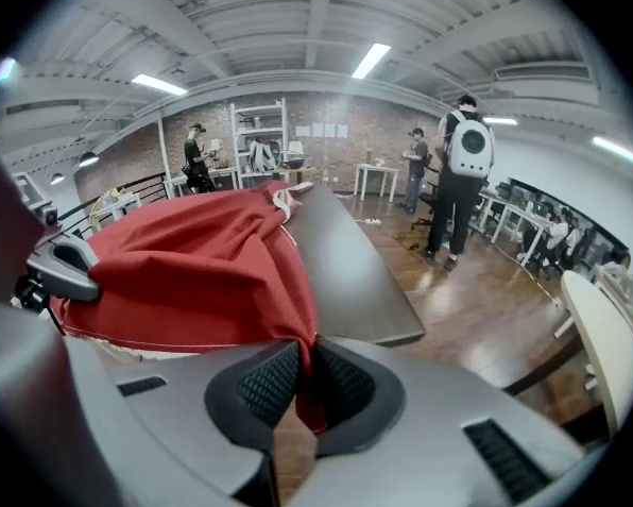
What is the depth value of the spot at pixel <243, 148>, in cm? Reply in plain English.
The spot at pixel <243, 148> is at a depth of 298 centimeters.
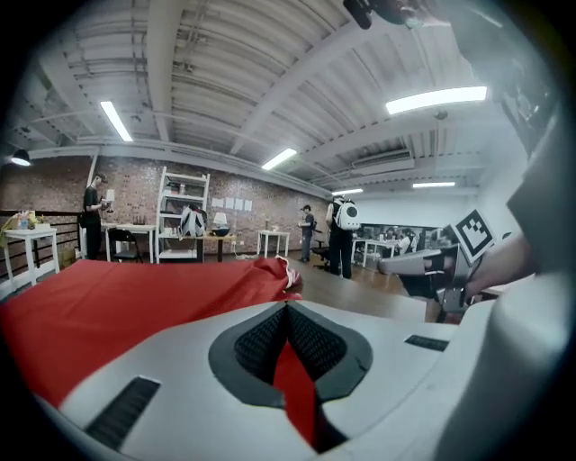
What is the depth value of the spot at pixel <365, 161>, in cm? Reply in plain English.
The spot at pixel <365, 161> is at a depth of 290 centimeters.
